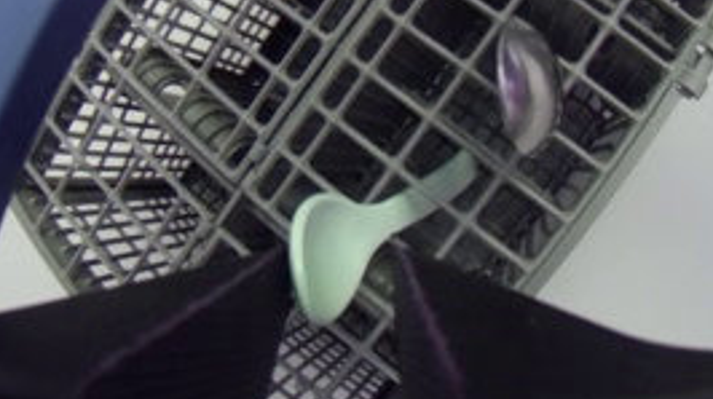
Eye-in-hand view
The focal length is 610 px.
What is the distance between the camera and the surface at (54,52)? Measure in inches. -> 2
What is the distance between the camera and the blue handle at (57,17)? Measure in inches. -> 2
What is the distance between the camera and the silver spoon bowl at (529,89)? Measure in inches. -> 5
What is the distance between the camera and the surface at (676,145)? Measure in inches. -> 9
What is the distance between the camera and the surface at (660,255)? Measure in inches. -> 9
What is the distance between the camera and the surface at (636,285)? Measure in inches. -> 10
